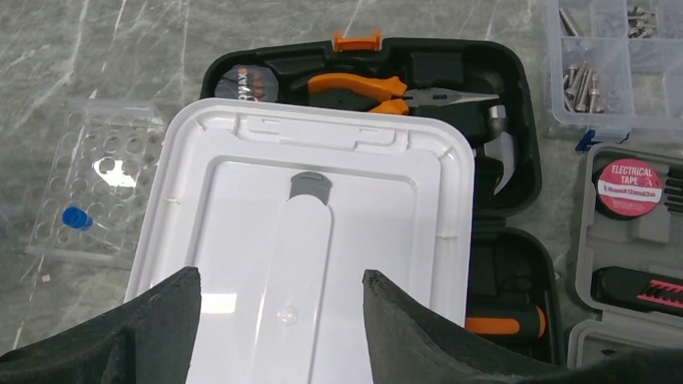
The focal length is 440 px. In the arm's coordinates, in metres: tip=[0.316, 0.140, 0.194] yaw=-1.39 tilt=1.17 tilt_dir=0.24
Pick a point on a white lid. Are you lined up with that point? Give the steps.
White lid: at (283, 231)
Spot straight below the gripper: (316, 317)
Gap right in the picture ≈ -0.023 m
Gap up in the picture ≈ 0.059 m
Picture right, in the arm's axes = (cos(yaw), sin(yaw)) = (cos(-1.39), sin(-1.39)) = (0.180, -0.984)
Picture up, in the arm's axes = (-sin(yaw), cos(yaw)) = (0.984, 0.180)
Move = gap right × picture right + gap up × picture up = -0.023 × (0.180, -0.984) + 0.059 × (0.984, 0.180) = (0.054, 0.033) m
Goal = tip + move = (0.316, 0.140) + (0.054, 0.033) = (0.370, 0.173) m
Length of the move = √(0.054² + 0.033²) = 0.063 m
Lined up (within 0.02 m)? 0.063 ≥ 0.02, so no
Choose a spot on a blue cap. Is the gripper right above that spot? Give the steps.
Blue cap: at (77, 220)
Spot straight below the gripper: (316, 317)
Gap right in the picture ≈ -0.146 m
Gap up in the picture ≈ 0.055 m
Picture right, in the arm's axes = (cos(yaw), sin(yaw)) = (cos(-1.39), sin(-1.39)) = (0.180, -0.984)
Picture up, in the arm's axes = (-sin(yaw), cos(yaw)) = (0.984, 0.180)
Move = gap right × picture right + gap up × picture up = -0.146 × (0.180, -0.984) + 0.055 × (0.984, 0.180) = (0.028, 0.154) m
Goal = tip + move = (0.316, 0.140) + (0.028, 0.154) = (0.344, 0.294) m
Length of the move = √(0.028² + 0.154²) = 0.157 m
Lined up (within 0.02 m)? 0.157 ≥ 0.02, so no
